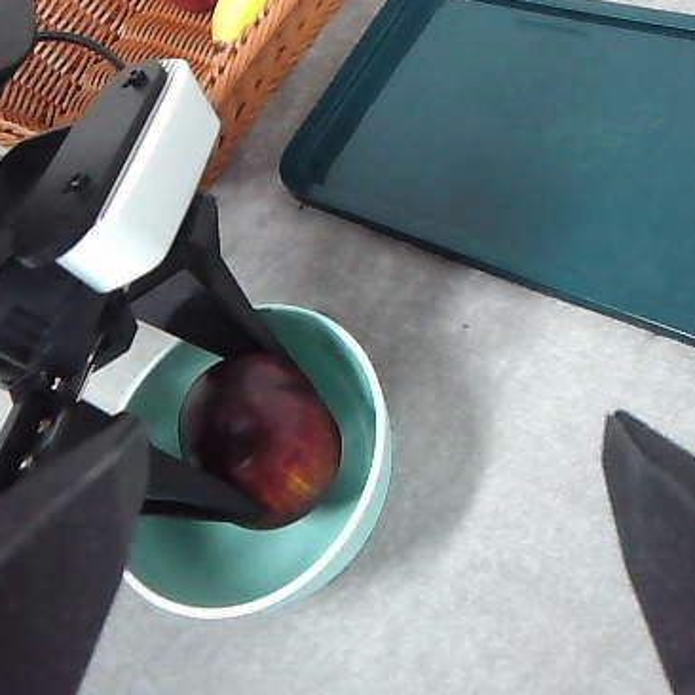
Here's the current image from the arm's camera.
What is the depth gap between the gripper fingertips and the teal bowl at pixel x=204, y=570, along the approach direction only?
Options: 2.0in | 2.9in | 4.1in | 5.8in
5.8in
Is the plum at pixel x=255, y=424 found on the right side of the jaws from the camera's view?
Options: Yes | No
No
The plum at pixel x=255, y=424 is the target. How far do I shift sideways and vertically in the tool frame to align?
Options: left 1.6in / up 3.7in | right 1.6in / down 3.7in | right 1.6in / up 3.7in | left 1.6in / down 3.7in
left 1.6in / down 3.7in
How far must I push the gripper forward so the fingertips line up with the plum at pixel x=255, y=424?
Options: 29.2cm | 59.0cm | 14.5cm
14.5cm
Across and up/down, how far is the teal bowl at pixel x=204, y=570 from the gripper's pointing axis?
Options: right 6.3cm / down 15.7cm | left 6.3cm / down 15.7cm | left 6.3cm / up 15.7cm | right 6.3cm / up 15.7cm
left 6.3cm / down 15.7cm
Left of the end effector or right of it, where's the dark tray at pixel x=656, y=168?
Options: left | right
right
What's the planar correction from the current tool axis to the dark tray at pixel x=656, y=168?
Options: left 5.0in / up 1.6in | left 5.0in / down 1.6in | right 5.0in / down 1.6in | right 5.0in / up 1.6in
right 5.0in / down 1.6in
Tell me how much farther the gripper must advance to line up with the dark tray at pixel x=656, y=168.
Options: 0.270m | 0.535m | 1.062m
0.270m
